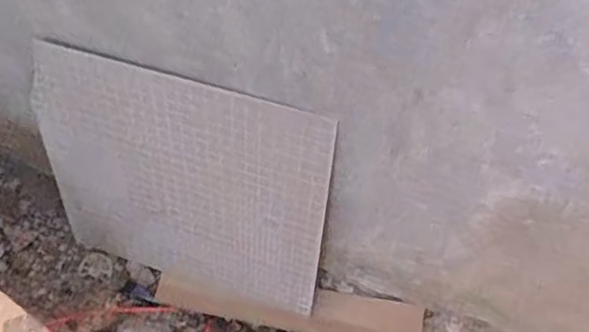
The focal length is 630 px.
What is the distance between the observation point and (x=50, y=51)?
1084 mm

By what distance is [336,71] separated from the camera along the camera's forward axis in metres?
0.873

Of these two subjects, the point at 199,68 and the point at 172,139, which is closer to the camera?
the point at 199,68

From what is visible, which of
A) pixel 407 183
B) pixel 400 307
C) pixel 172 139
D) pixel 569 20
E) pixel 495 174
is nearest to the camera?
pixel 569 20

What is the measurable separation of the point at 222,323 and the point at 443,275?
500mm

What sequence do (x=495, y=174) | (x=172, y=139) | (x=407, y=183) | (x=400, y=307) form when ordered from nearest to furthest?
(x=495, y=174) < (x=407, y=183) < (x=172, y=139) < (x=400, y=307)

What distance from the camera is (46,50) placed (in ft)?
3.558

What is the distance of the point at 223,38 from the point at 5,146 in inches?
36.01

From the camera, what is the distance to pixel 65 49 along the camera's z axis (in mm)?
1065

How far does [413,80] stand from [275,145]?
29.3 cm

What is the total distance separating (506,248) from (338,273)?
0.400 m

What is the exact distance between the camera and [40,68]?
1128 millimetres

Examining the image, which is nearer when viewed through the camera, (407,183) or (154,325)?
(407,183)

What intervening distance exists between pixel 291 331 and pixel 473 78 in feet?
2.523

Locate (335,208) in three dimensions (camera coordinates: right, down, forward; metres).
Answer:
(0.073, 0.077, 1.145)

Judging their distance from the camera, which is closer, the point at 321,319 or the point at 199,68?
the point at 199,68

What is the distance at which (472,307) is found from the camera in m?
1.246

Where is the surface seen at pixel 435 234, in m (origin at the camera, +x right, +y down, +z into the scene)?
(0.241, 0.118, 1.094)

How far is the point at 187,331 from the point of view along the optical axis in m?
1.380

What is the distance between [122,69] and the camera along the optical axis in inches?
41.08

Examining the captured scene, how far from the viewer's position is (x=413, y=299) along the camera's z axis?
130.8 centimetres

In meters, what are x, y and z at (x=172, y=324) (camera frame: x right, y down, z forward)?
(-0.271, 0.352, 1.390)

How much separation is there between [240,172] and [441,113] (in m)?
0.402
